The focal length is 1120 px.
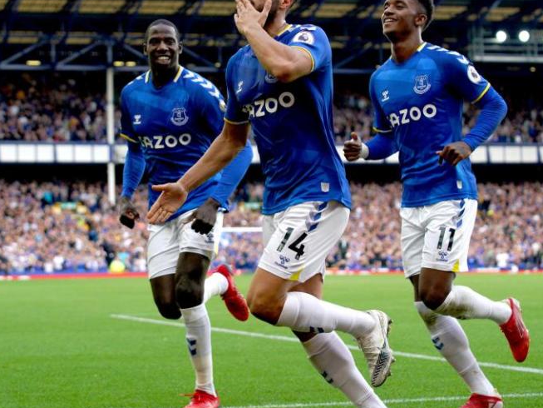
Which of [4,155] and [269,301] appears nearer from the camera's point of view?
[269,301]

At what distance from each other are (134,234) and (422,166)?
135ft

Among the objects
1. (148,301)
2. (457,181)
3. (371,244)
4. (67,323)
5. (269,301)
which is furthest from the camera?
(371,244)

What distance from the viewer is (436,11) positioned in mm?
52929

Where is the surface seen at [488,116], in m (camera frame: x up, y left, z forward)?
(0.60, -1.49, 7.67)

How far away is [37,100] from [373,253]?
17.7m

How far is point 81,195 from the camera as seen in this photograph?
171ft

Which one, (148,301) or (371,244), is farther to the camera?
(371,244)

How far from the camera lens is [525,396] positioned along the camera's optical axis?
819 centimetres

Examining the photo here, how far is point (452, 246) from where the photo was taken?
743 centimetres

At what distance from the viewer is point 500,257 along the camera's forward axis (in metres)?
47.4

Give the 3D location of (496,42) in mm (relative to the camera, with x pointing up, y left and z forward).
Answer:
(7864, -10975, 54606)

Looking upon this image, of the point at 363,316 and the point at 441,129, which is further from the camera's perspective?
the point at 441,129

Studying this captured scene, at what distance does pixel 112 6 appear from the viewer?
50.1m

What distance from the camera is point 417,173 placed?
7705 millimetres

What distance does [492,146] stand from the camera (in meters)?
56.2

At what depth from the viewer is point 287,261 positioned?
6.08 meters

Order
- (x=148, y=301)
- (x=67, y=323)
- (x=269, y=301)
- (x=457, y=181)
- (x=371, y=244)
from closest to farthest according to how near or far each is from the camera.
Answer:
1. (x=269, y=301)
2. (x=457, y=181)
3. (x=67, y=323)
4. (x=148, y=301)
5. (x=371, y=244)

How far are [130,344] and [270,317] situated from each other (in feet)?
27.5

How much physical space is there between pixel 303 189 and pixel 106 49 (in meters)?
48.4

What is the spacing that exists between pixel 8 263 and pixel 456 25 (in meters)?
24.1

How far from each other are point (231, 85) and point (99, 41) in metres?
45.7

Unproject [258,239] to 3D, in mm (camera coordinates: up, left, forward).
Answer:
(-1566, 589, 49833)
